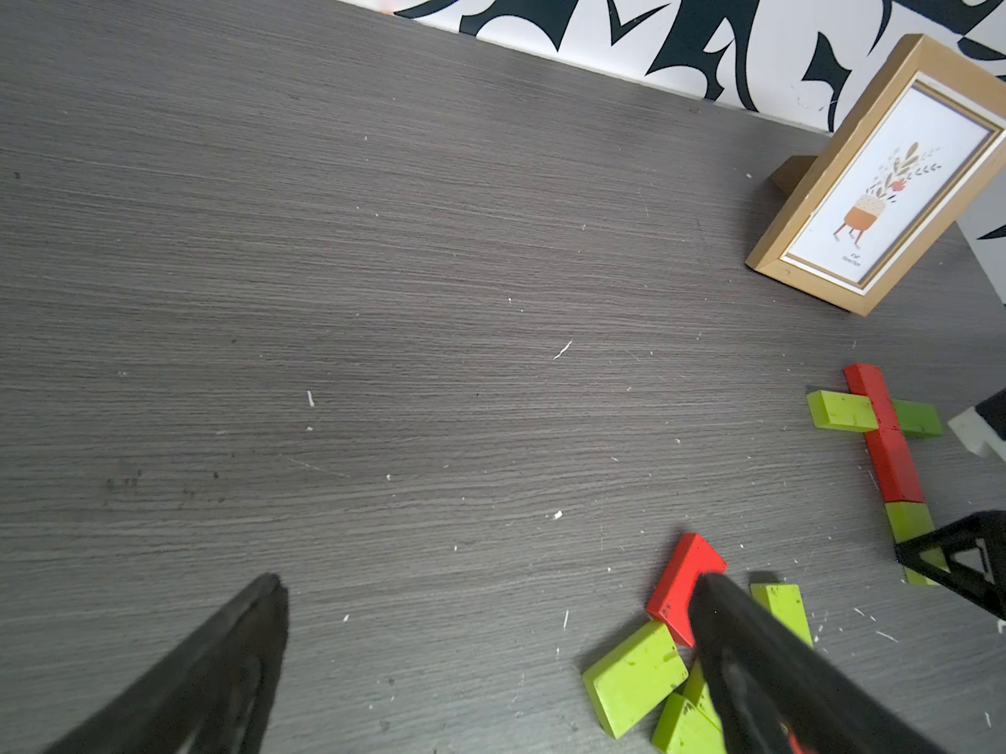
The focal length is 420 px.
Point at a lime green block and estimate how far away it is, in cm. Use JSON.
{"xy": [779, 598], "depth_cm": 29.0}
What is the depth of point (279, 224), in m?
0.307
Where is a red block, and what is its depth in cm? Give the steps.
Position in the image: (695, 558)
Endpoints: (669, 629), (706, 541)
Apparent span = √((706 − 669)² + (629 − 541)²) = 95 px
True span ≈ 6.0 cm
Depth = focal length × true span / apparent span = 420 × 6.0 / 95 = 26.5 cm
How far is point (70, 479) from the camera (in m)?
0.218
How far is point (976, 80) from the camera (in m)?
0.336
